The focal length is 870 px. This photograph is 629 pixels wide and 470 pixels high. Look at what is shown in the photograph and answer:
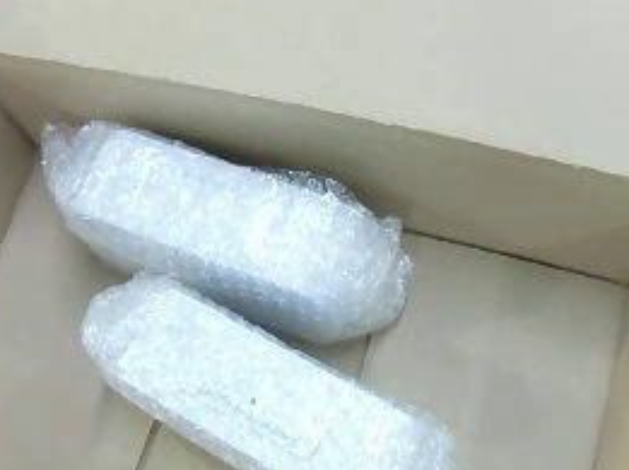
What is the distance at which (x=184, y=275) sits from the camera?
15.58 inches

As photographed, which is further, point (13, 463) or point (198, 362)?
point (13, 463)

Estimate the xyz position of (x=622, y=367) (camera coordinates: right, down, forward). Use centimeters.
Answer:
(15.1, 6.3, 40.4)

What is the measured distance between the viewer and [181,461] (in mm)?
419

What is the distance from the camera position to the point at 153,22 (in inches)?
15.48

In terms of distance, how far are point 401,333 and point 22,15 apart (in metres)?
0.25

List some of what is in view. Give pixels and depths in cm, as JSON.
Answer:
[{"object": "open brown cardboard box", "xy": [353, 8], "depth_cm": 38.6}]

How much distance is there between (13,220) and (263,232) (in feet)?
0.59

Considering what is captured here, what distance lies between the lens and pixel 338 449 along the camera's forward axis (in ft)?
1.12

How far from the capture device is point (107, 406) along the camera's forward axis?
433mm

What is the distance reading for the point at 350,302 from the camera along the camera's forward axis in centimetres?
38.3

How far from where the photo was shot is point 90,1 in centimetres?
40.2

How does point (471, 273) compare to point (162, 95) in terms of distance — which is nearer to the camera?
point (162, 95)

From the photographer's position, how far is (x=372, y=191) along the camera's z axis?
430 mm

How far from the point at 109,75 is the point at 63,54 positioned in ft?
0.08

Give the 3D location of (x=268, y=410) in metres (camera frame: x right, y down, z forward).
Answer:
(-0.019, 0.072, 0.350)
